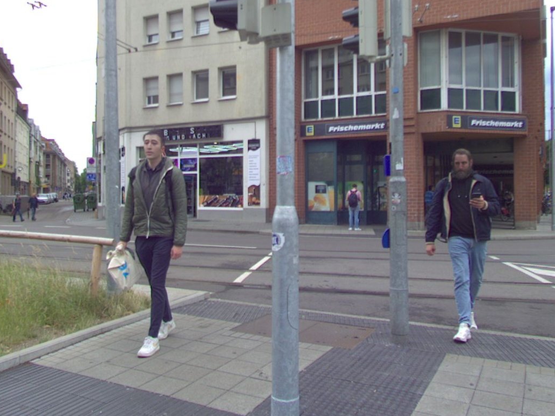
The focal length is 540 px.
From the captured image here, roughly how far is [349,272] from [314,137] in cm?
1302

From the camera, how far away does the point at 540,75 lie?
2196 centimetres

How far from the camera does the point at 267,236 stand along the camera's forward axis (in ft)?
62.9

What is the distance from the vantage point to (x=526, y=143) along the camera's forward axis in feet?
72.6

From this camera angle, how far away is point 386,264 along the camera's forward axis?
439 inches

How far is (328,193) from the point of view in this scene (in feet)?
73.7

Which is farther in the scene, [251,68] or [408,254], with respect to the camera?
[251,68]

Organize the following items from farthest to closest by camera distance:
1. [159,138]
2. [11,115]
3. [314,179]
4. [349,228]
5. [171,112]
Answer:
[11,115] → [171,112] → [314,179] → [349,228] → [159,138]

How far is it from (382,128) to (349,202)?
10.5 feet

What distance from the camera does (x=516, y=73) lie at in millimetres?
21464

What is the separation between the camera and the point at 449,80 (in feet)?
67.1

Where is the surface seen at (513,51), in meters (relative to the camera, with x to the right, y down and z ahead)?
(9.31, -6.09, 22.25)

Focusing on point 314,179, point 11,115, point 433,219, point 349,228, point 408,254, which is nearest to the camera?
point 408,254

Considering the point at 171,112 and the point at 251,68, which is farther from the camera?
the point at 171,112

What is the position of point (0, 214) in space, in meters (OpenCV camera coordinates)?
(-20.53, 0.50, 38.11)

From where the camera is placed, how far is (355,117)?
21.9 metres

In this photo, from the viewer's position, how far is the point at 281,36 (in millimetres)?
3064

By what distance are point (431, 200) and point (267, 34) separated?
2.92m

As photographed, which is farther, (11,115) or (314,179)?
(11,115)

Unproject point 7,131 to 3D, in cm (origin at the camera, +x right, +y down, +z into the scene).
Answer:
(-3362, -922, 6371)

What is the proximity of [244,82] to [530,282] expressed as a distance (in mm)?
16411

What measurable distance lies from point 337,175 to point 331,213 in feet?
4.98

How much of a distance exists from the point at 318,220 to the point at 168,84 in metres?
9.54
